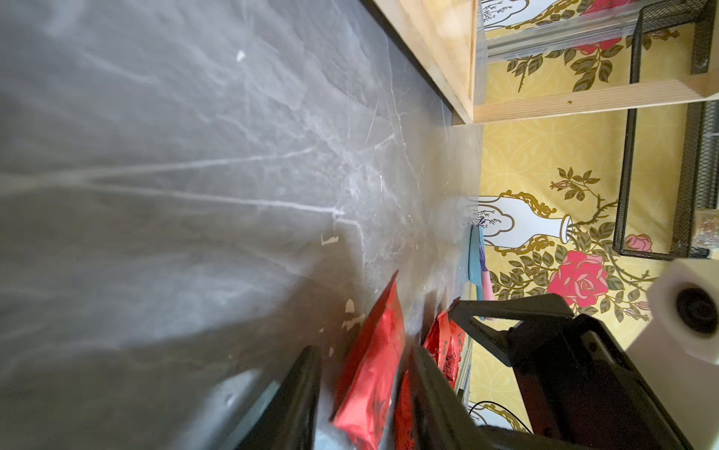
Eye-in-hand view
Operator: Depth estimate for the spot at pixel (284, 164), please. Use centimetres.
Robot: It's roughly 8.7 centimetres from the lens.
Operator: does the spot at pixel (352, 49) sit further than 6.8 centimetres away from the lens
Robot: yes
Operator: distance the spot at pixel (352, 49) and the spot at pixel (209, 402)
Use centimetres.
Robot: Around 13.8 centimetres, point to point.
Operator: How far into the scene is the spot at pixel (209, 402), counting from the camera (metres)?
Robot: Estimated at 0.070 metres.
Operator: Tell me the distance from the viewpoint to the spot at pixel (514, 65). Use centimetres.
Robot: About 66.1 centimetres.
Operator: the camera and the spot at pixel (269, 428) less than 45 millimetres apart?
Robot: no
